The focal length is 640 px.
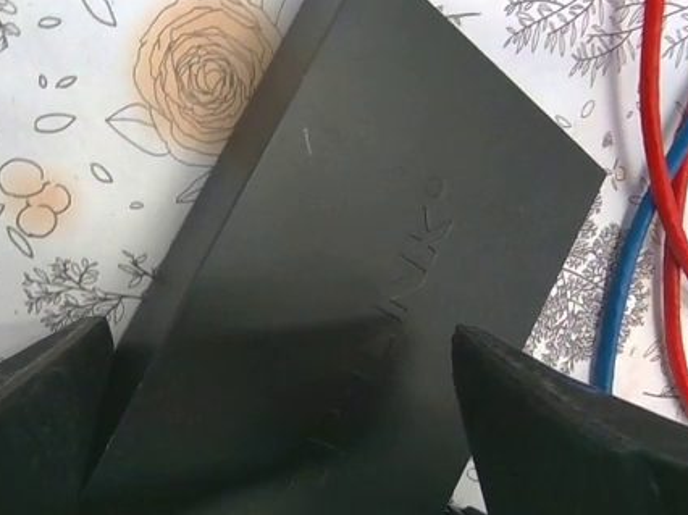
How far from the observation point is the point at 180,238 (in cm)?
15.1

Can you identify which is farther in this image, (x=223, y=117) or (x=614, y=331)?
(x=614, y=331)

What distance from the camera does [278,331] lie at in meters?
0.144

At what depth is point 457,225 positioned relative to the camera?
6.51 inches

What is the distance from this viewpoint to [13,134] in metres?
0.131

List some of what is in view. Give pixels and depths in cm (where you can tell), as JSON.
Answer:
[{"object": "flat black switch", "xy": [348, 273], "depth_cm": 15.1}, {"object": "red cable", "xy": [656, 63]}]

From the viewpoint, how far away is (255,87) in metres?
0.159

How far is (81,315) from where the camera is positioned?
0.145 m

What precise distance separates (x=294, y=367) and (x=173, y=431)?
3.1 cm

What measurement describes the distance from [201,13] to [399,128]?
0.055 meters

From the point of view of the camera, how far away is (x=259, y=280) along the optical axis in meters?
0.139

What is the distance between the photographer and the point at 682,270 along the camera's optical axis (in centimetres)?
24.8

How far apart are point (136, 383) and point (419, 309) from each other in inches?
2.83

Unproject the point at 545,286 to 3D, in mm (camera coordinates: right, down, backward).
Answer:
(57, 8, -186)

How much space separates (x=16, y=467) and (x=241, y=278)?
59mm

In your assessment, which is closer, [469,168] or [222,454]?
[222,454]

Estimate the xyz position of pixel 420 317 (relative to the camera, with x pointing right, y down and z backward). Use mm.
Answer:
(19, 15, -164)

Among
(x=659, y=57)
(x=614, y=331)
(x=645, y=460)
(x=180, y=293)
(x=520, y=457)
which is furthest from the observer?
(x=614, y=331)
